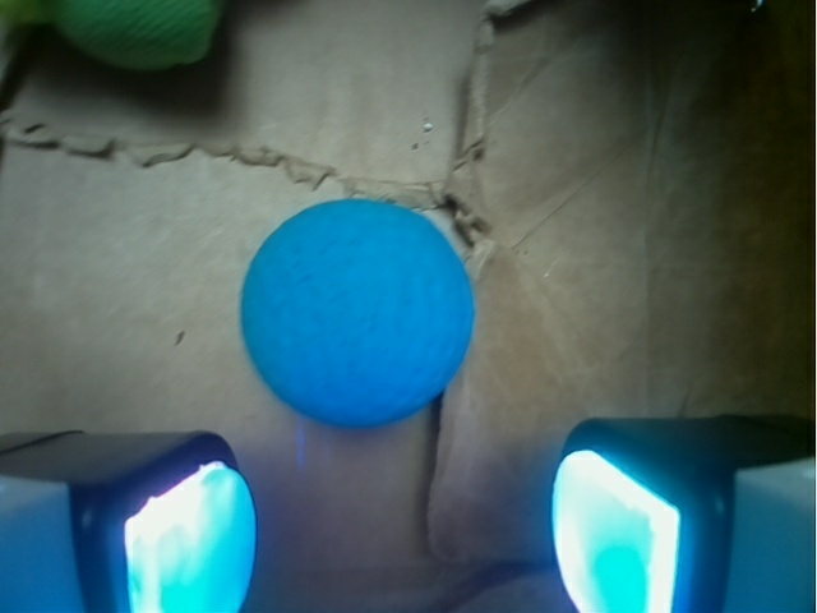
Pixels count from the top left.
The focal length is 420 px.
| the blue ball seen at (359, 296) width estimate | 3.6 cm |
| the blue ball seen at (359, 296) depth estimate | 5.8 cm |
